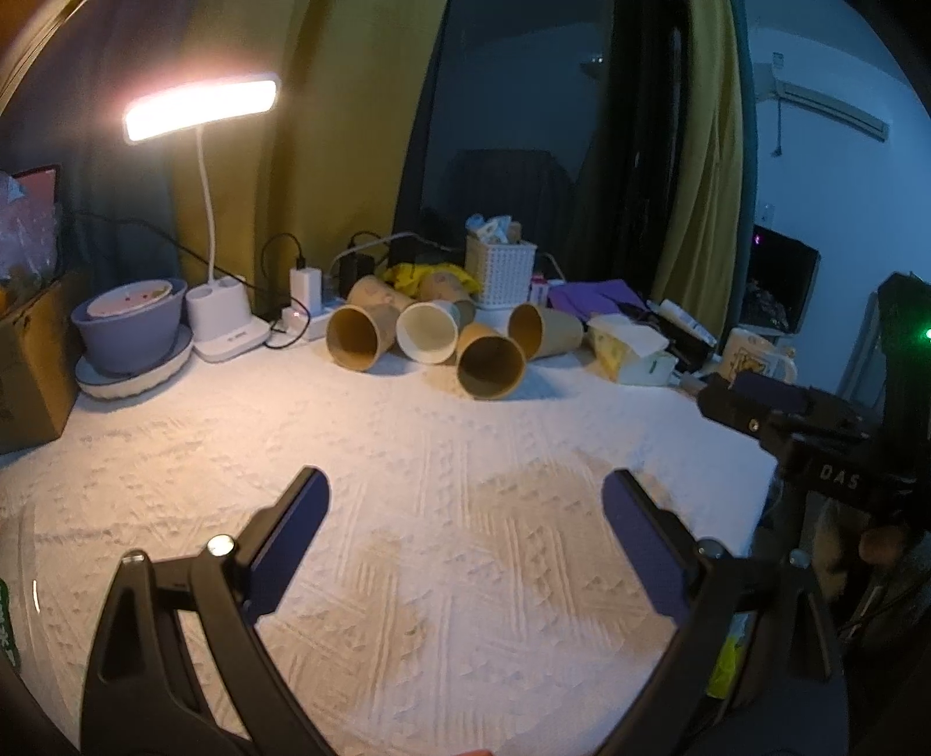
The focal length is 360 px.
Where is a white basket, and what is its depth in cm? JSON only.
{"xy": [502, 268], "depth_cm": 58.2}
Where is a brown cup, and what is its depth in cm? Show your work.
Pixel: (544, 332)
Endpoints: (541, 307), (550, 355)
Apparent size = √((550 - 541)² + (355 - 307)²) = 49 px
Physical size ≈ 6.1 cm
Depth = focal length · physical size / apparent size = 360 · 6.1 / 49 = 44.8 cm
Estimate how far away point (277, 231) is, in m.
0.425
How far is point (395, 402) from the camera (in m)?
0.346
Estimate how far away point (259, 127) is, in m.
0.305
